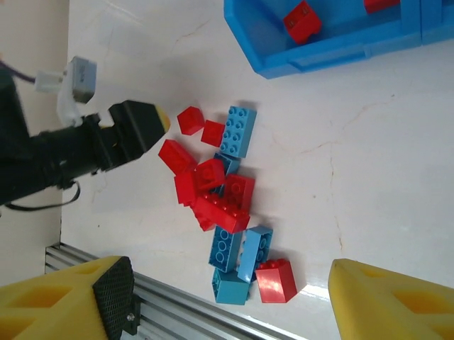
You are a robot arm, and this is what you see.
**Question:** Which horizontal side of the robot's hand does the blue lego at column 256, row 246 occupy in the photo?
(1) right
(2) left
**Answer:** 1

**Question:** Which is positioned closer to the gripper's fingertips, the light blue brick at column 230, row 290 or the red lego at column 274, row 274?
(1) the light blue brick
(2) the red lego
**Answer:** 2

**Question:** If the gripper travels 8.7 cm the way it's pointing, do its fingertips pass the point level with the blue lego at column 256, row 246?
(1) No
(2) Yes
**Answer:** 1

